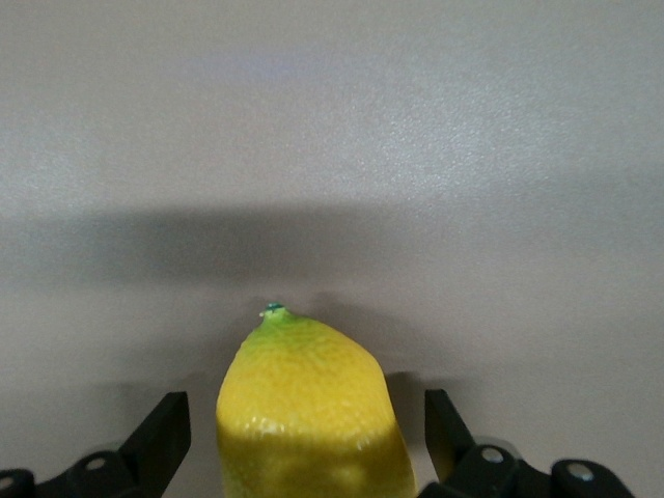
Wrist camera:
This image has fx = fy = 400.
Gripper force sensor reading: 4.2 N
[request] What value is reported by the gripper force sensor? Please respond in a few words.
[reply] 4.2 N
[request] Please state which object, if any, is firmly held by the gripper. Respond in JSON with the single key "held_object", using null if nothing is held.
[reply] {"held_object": null}
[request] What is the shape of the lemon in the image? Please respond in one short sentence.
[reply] The lemon has a rounded form that tapers towards its stem end.
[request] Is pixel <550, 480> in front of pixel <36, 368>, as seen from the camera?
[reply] Yes.
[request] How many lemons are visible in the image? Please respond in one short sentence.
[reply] There is one lemon visible in the image.
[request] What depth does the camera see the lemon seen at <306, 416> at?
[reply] 10.9 cm.
